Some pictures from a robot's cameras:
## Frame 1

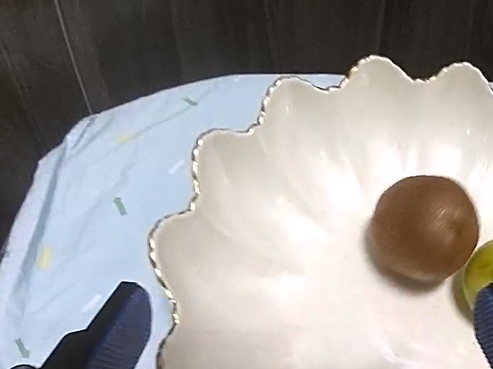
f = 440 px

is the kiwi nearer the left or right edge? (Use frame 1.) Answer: right
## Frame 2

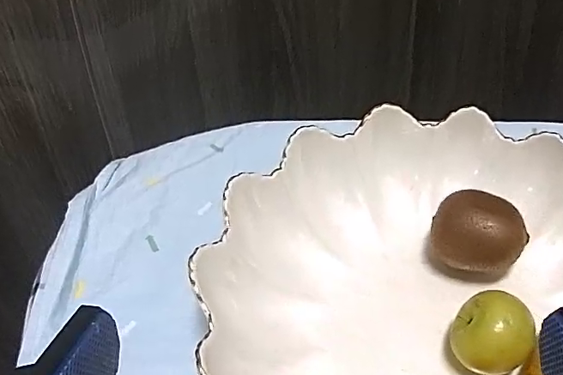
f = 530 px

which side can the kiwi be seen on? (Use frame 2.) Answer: right
